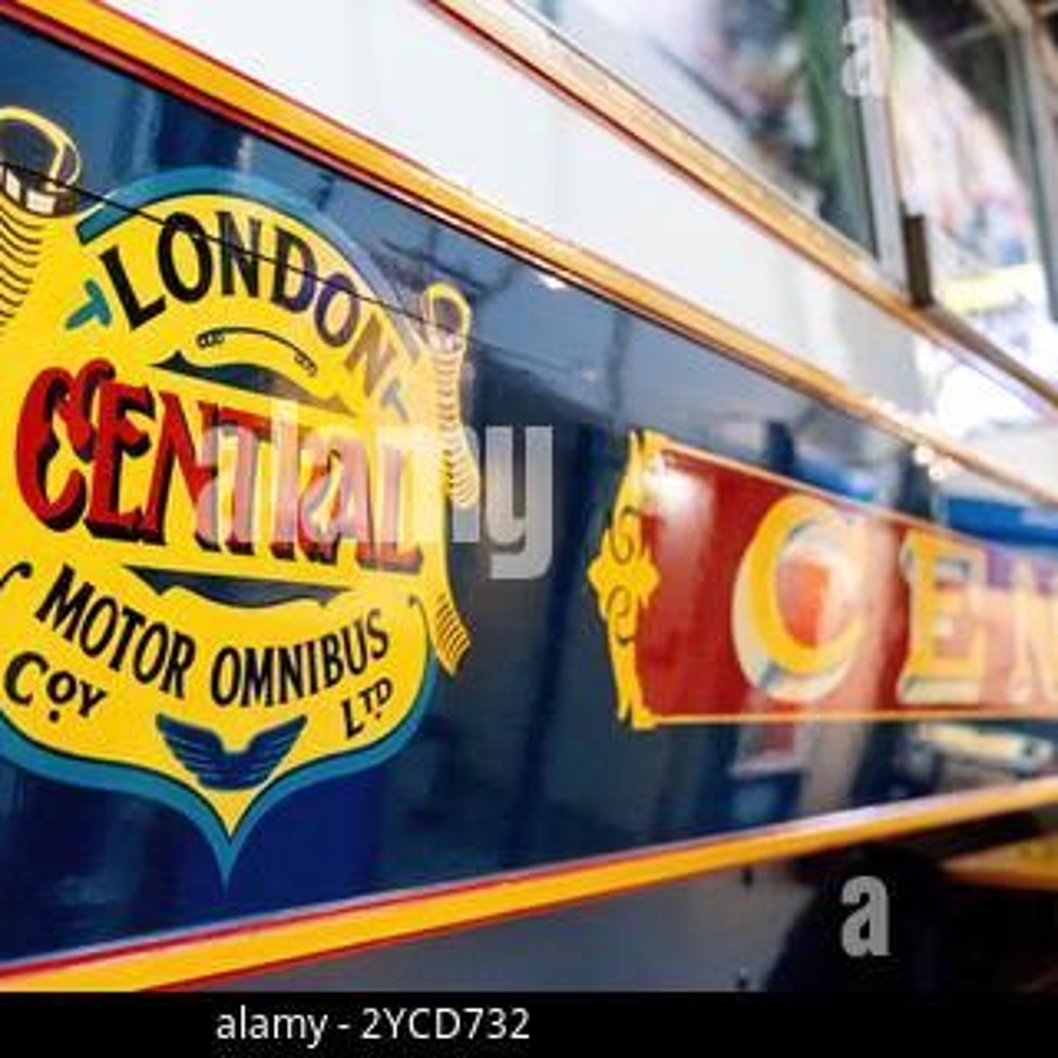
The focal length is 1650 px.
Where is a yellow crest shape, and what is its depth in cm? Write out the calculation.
Pixel: (193, 487)
Opposite edges: (61, 130), (226, 871)
Apparent size = sqrt((226 - 61)**2 + (871 - 130)**2) = 759 px
Real size ~ 42.0 cm
Depth = focal length * real size / apparent size = 1650 * 42.0 / 759 = 91.3 cm
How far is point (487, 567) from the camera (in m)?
1.100
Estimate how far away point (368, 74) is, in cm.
106.0
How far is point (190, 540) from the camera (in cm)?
90.7
